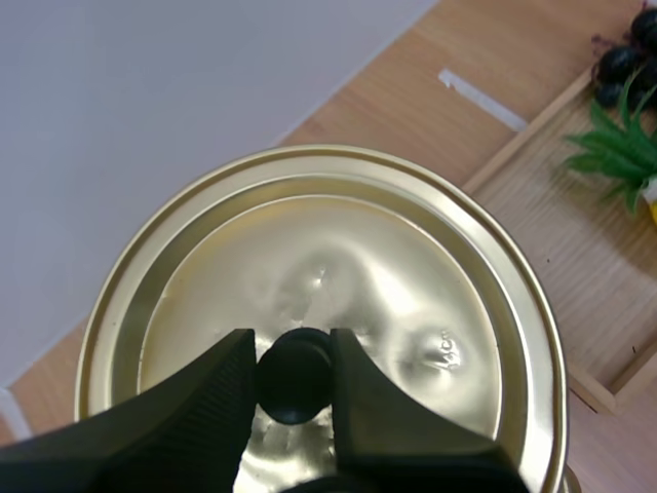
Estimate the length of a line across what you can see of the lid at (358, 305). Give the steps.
Actual size ≈ 15.4 cm
Opposite edges: (115, 266), (557, 337)
Size in pixels = √((557 - 115)² + (337 - 266)²) = 448 px
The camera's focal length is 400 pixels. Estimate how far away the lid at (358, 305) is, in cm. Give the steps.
Distance = focal length · actual size / size in pixels = 400 · 15.4 / 448 = 13.8 cm
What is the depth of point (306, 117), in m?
0.36
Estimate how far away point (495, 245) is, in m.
0.13
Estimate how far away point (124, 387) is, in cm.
14.6
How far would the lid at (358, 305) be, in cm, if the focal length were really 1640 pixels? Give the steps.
Distance = focal length · actual size / size in pixels = 1640 · 15.4 / 448 = 56.4 cm
